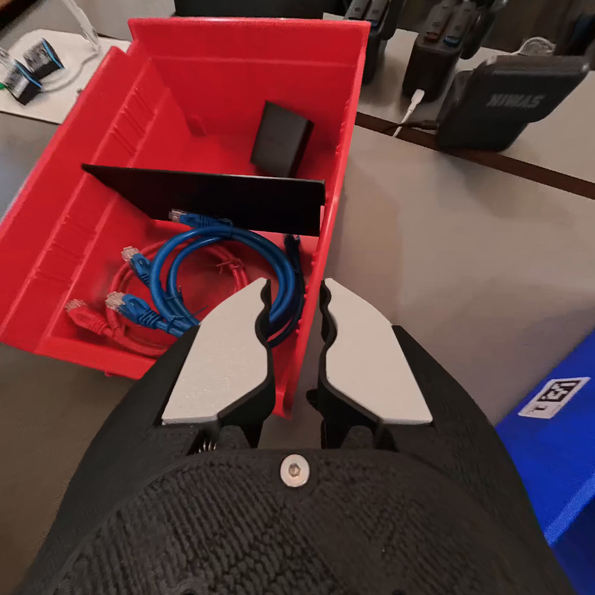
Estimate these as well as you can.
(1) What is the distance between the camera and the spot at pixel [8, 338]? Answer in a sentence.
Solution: Seen from the camera, the spot at pixel [8, 338] lies at a depth of 17.5 centimetres.
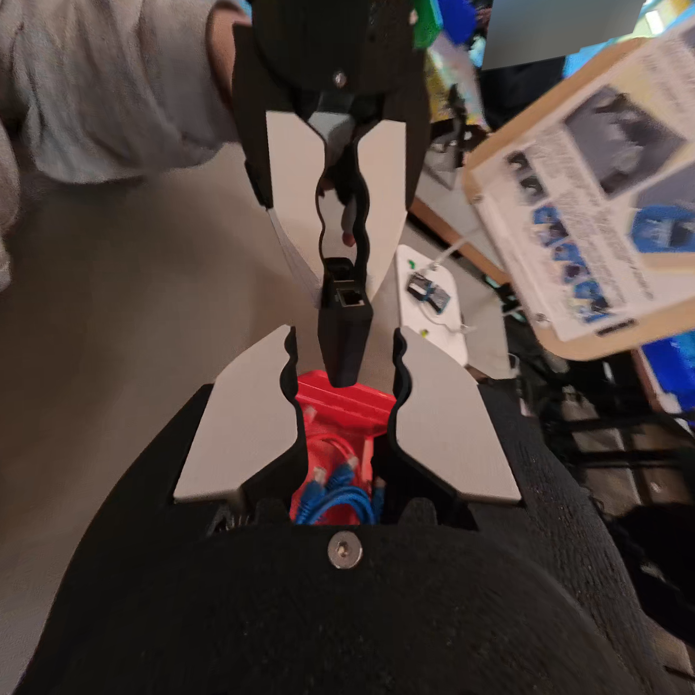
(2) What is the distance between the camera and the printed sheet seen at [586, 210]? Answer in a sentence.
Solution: Seen from the camera, the printed sheet seen at [586, 210] lies at a depth of 37.3 centimetres.
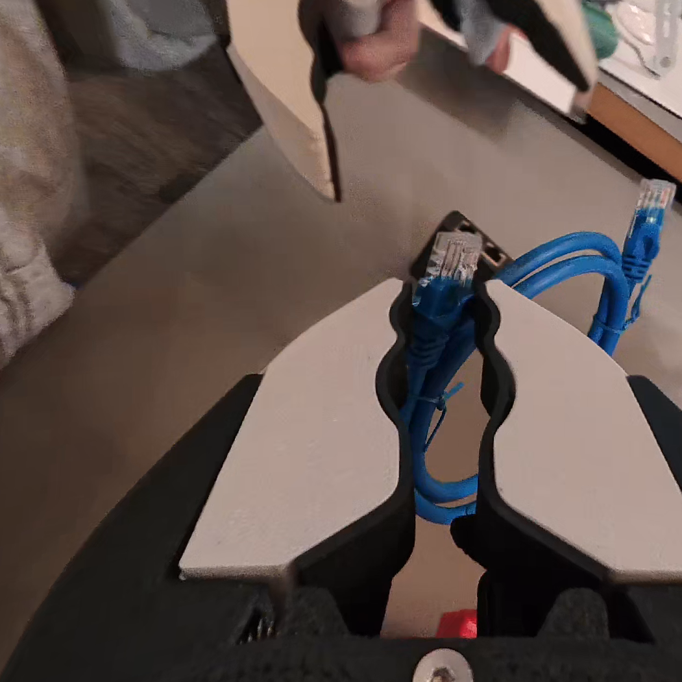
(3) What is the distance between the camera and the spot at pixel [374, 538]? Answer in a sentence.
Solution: Seen from the camera, the spot at pixel [374, 538] lies at a depth of 7.1 centimetres.
